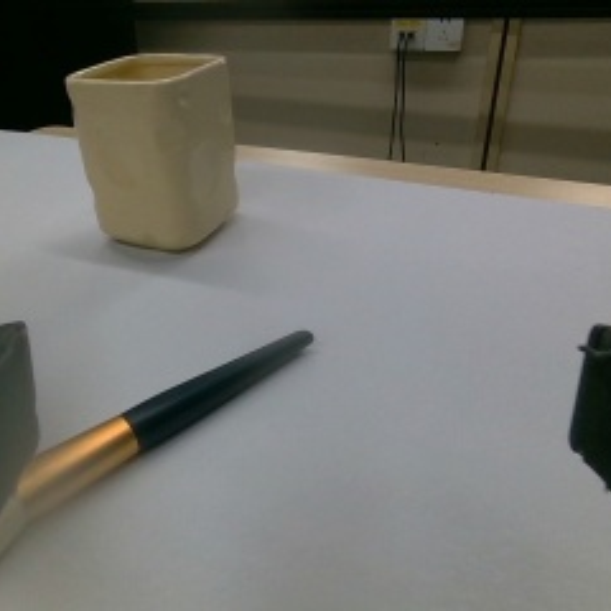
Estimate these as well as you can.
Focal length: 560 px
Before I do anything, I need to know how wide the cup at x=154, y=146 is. Roughly 9.8 cm.
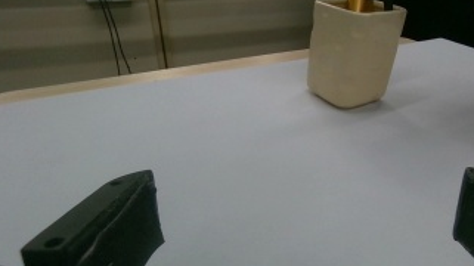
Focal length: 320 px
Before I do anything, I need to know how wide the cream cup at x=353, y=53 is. Roughly 9.7 cm.
